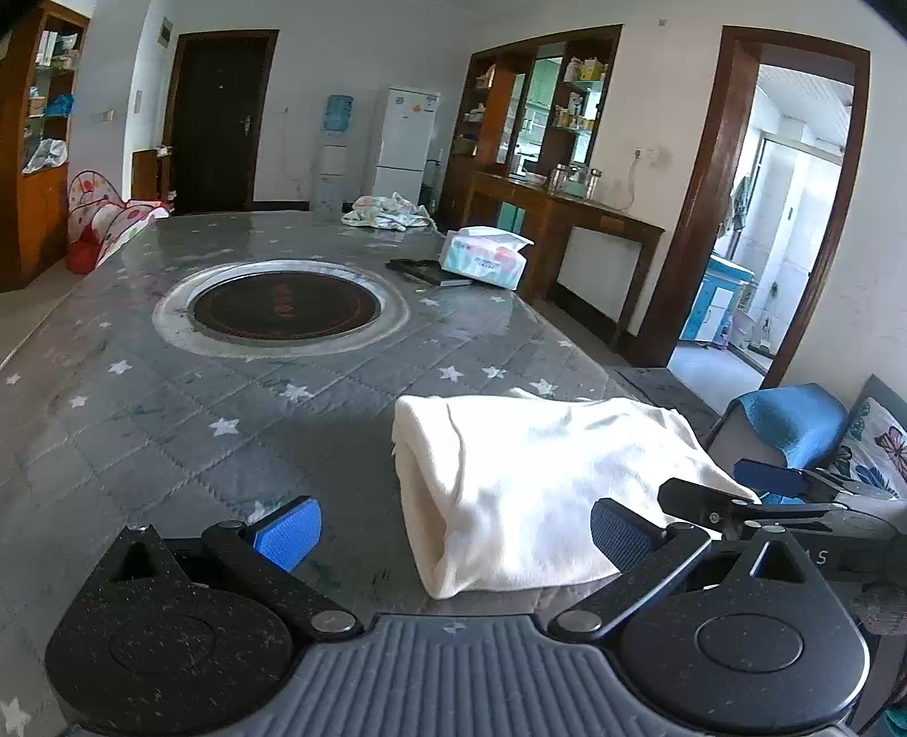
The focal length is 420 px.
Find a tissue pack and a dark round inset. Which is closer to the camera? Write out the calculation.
Tissue pack: pixel (483, 254), depth ~ 59.7 cm
Dark round inset: pixel (275, 305), depth ~ 45.3 cm
Compare the depths: 45.3 < 59.7
Closer to the camera: dark round inset
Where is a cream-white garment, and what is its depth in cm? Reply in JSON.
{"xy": [502, 479], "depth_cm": 24.0}
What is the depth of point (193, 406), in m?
0.275
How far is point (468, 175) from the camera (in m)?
3.841
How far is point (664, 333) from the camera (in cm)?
214.8
